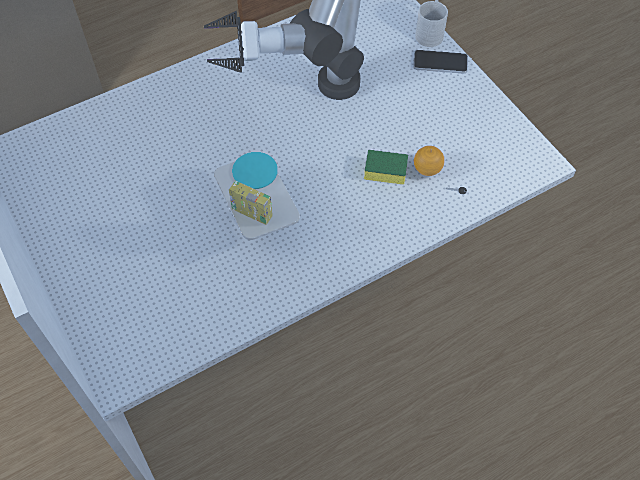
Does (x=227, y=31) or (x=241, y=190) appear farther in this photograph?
(x=227, y=31)

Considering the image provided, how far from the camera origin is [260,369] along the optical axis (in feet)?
8.380

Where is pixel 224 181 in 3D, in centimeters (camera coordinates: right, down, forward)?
(-21.6, -13.2, 179.4)

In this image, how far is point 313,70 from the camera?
2095 millimetres

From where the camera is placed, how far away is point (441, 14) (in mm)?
2120

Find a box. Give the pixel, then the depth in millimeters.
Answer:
[250,202], 1685 millimeters

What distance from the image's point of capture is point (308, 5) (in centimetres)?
344.6

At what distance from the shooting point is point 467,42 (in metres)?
3.325

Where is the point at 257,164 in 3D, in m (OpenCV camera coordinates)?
(-0.143, -0.173, 1.814)

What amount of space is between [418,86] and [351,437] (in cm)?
108.5

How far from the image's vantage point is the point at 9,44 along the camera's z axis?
9.084ft

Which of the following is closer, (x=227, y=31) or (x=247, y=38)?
(x=247, y=38)

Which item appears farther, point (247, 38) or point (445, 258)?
point (445, 258)

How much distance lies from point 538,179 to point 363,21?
2.216 feet

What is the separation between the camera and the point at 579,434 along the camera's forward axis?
96.00 inches

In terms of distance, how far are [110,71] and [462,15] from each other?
4.939 ft

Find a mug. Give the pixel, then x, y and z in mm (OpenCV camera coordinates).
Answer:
[431, 23], at (291, -565, 2068)

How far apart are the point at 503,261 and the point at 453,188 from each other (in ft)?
3.127

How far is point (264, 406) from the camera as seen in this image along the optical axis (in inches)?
97.98
